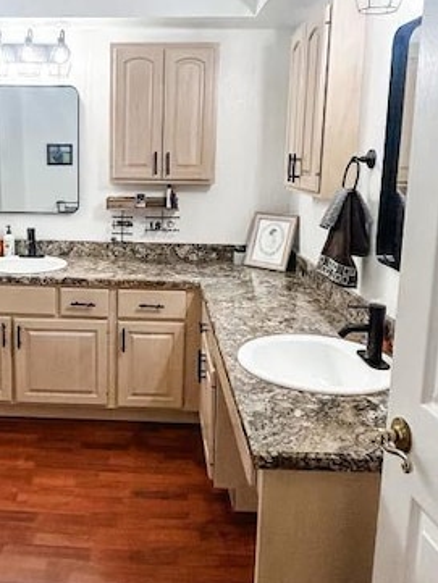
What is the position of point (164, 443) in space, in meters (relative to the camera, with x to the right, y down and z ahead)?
(-0.33, 0.79, 2.85)

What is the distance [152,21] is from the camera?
2.64 meters

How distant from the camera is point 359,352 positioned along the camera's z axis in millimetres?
1757

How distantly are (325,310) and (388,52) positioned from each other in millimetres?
1035

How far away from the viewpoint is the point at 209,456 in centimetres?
233

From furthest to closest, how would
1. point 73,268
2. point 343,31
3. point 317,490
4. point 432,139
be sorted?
point 73,268
point 343,31
point 317,490
point 432,139

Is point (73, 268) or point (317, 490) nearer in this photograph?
point (317, 490)

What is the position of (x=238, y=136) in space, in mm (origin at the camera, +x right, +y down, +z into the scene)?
(86, -947, 3097)

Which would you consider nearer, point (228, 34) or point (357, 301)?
point (357, 301)

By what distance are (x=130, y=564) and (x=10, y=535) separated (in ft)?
1.63

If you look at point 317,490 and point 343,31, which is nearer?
point 317,490

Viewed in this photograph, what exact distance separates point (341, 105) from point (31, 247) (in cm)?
190

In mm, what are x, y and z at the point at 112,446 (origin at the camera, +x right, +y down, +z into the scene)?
(-591, 802, 2752)

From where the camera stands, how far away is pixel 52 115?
115 inches

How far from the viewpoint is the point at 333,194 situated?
221 centimetres

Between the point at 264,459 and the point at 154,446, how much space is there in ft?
5.68

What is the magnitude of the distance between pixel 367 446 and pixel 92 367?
1853 millimetres

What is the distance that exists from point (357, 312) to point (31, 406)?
6.23ft

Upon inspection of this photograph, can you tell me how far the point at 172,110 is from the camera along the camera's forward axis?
2903mm

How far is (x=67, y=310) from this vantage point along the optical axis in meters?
2.72

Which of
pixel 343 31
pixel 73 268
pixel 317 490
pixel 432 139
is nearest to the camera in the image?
pixel 432 139

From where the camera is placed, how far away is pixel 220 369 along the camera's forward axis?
75.6 inches

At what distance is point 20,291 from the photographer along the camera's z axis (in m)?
2.65
